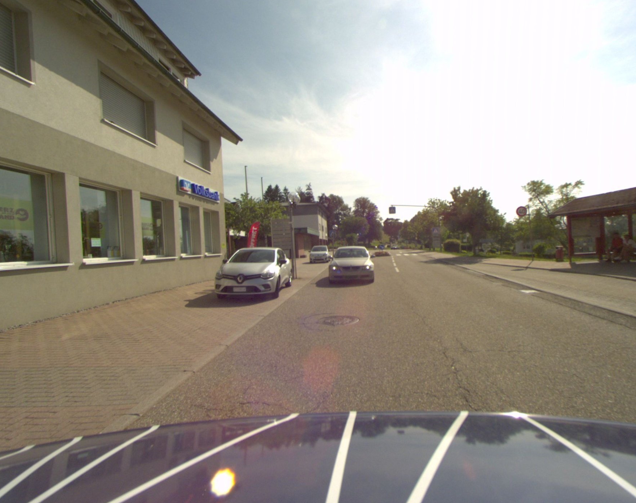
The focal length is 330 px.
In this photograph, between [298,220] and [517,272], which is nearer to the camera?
[517,272]

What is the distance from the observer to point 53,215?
303 inches

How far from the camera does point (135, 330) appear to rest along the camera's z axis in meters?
6.89

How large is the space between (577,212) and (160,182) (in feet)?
55.7

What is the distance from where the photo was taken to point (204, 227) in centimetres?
1540

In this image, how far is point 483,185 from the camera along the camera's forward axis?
2513cm

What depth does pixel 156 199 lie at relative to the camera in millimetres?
10966

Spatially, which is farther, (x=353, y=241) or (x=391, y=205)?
(x=353, y=241)

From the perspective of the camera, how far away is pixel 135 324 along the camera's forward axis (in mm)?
7465

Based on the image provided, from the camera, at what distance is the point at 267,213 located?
19827mm

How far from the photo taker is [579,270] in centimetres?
1224

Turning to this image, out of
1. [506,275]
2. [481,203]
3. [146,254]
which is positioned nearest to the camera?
[146,254]

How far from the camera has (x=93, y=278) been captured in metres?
8.41

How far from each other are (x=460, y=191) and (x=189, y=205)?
23243mm

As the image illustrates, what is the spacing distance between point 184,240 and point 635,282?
51.3 feet

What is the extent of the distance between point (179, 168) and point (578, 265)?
55.3 ft

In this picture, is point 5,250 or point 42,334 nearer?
point 42,334

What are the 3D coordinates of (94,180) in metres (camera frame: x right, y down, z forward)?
(-5.26, -1.72, 8.51)

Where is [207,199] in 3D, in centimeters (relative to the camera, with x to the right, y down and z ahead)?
(-444, -218, 1423)

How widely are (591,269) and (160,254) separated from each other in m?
16.2

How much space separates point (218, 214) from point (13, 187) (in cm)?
696

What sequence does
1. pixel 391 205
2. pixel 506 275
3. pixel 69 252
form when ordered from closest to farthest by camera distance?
pixel 69 252, pixel 506 275, pixel 391 205

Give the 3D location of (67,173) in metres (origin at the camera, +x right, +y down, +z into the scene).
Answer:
(-5.36, -1.69, 7.78)
